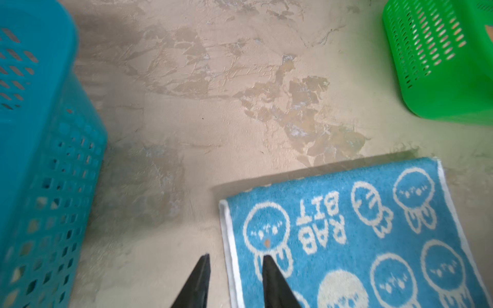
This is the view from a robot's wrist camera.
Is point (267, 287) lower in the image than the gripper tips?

yes

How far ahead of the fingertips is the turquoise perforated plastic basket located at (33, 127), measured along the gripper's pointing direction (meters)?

0.012

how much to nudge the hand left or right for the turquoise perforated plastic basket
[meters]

0.090 to the left

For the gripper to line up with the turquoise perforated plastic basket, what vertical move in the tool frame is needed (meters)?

0.061 up

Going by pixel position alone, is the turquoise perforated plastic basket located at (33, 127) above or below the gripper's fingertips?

above

